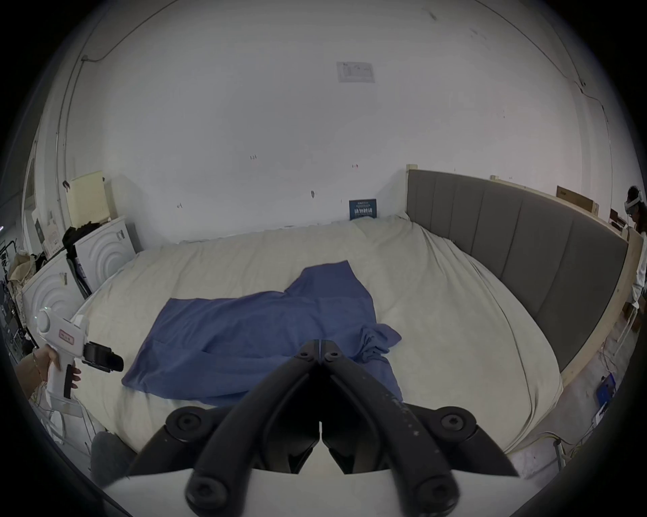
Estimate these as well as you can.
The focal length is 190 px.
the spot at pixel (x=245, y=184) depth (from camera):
42.1 in
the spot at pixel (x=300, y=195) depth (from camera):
44.2 in
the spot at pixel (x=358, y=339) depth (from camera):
14.1 in
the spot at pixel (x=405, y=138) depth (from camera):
38.1 in
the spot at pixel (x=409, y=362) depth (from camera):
12.1 in
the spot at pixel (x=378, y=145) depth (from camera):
39.1 in
